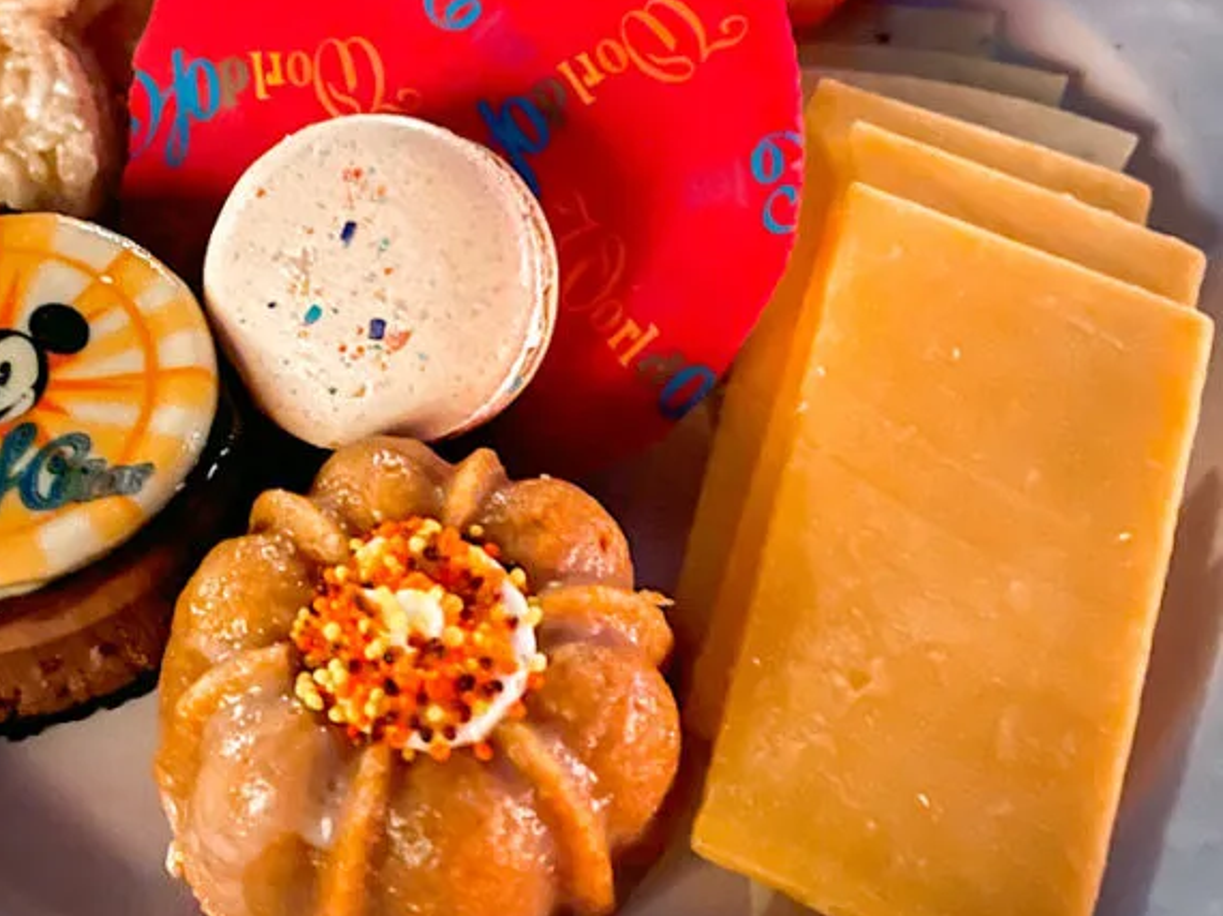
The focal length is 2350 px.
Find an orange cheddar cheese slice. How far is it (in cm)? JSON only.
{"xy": [788, 314], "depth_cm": 25.8}
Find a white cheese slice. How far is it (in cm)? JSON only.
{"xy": [1000, 114], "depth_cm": 27.3}
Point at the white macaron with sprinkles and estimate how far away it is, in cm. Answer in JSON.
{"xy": [380, 279], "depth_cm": 24.0}
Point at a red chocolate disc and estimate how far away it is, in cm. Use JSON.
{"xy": [501, 50], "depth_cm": 25.7}
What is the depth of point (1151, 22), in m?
0.281
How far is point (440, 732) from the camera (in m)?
0.219
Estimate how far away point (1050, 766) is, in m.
0.224
